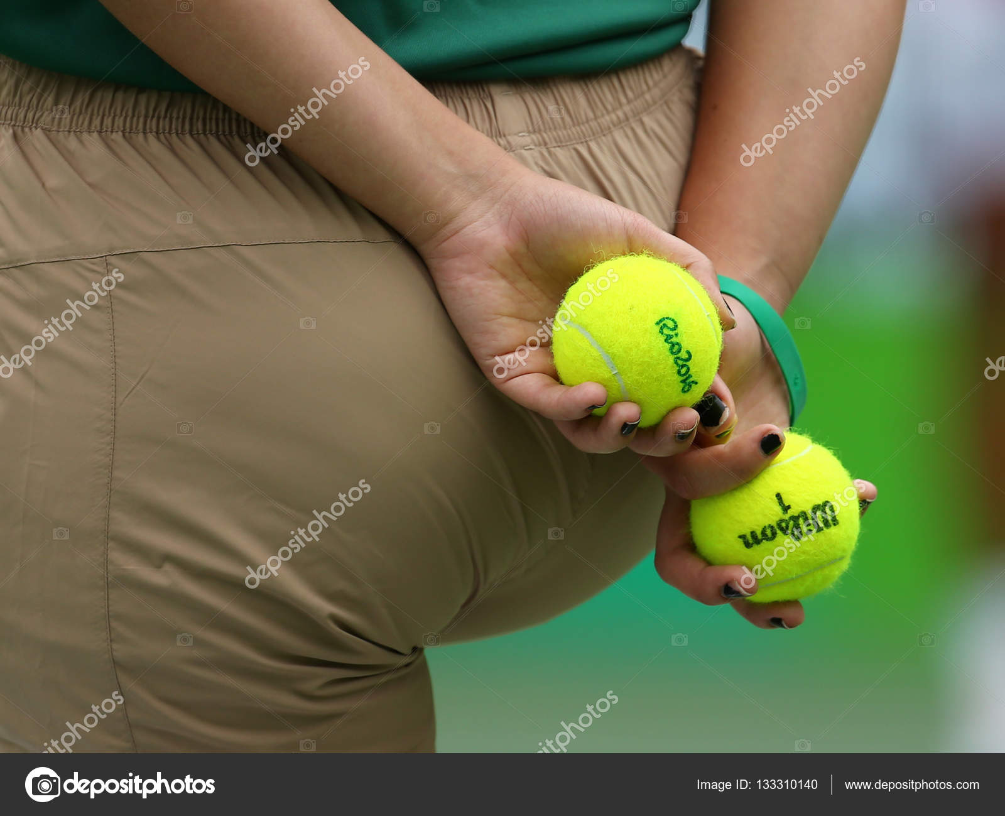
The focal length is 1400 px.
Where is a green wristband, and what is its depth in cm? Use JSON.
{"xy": [774, 341], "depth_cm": 58.9}
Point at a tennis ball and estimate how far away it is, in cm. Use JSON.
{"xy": [638, 333], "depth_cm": 52.8}
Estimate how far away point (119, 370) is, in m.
0.480
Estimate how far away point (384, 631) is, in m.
0.514
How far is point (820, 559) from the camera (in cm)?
58.2
